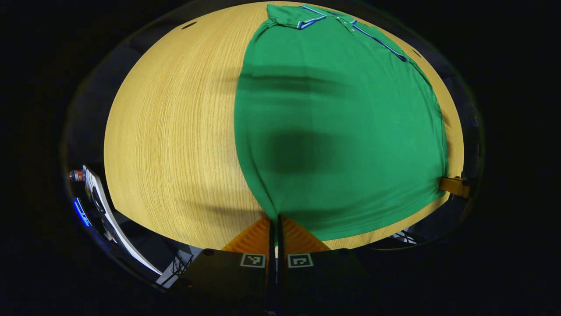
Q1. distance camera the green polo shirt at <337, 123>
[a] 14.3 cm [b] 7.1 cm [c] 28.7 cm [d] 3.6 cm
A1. [a] 14.3 cm

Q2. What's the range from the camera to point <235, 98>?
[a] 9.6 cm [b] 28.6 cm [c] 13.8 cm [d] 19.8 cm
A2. [c] 13.8 cm

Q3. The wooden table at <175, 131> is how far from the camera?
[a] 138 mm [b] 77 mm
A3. [a] 138 mm

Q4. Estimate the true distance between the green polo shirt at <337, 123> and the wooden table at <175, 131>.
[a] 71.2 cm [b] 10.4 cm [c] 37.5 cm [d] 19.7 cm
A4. [d] 19.7 cm

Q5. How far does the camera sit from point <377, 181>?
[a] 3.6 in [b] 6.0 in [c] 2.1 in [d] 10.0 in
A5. [b] 6.0 in

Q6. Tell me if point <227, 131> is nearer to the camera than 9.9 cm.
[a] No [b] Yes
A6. [a] No

